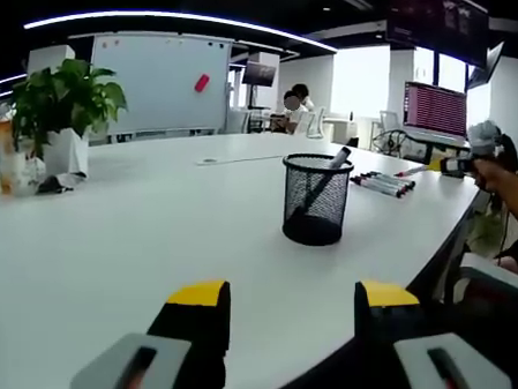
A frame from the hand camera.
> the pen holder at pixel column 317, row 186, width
7.4 cm
